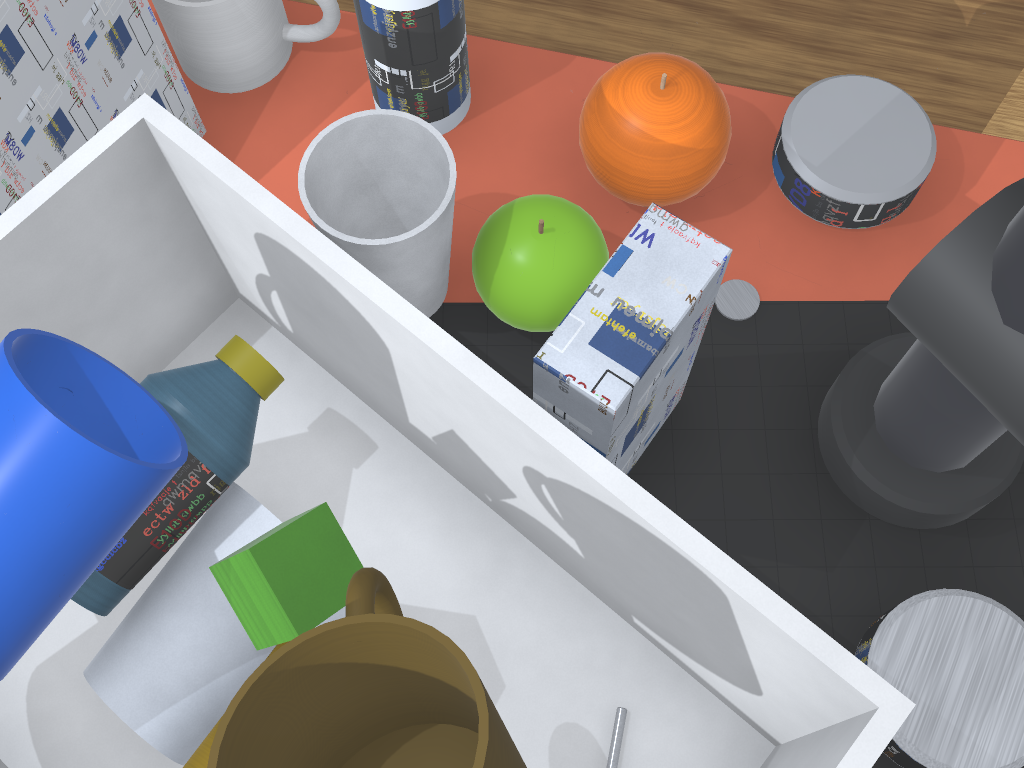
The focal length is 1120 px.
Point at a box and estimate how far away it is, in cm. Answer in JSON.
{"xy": [632, 337], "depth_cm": 43.0}
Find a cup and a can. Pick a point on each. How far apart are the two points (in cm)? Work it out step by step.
Cup: pixel (385, 198), depth ≈ 59.2 cm
Can: pixel (853, 151), depth ≈ 61.4 cm
Offset across the image ≈ 25.5 cm
Depth offset = 61.4 - 59.2 = 2.2 cm
Distance = √(offset across the image² + depth offset²) = √(25.5² + 2.2²) = 25.6 cm
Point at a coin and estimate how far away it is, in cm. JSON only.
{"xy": [737, 300], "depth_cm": 61.6}
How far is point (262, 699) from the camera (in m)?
0.364
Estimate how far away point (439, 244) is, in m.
0.542
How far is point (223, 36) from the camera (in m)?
0.629
